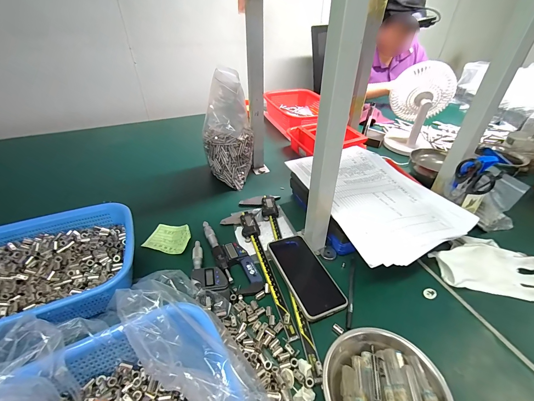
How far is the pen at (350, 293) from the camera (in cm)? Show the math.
Edges: (353, 256), (348, 330)
True size parallel to the image plane ≈ 11.7 cm
Size in pixels = √((353 − 348)² + (330 − 256)²) = 74 px
Focal length ≈ 270 px
Depth = focal length × true size / size in pixels = 270 × 11.7 / 74 = 42.7 cm
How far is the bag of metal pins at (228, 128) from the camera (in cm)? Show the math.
Edges: (228, 67), (228, 186)
True size parallel to the image plane ≈ 28.0 cm
Size in pixels = 186 − 67 = 119 px
Depth = focal length × true size / size in pixels = 270 × 28.0 / 119 = 63.5 cm
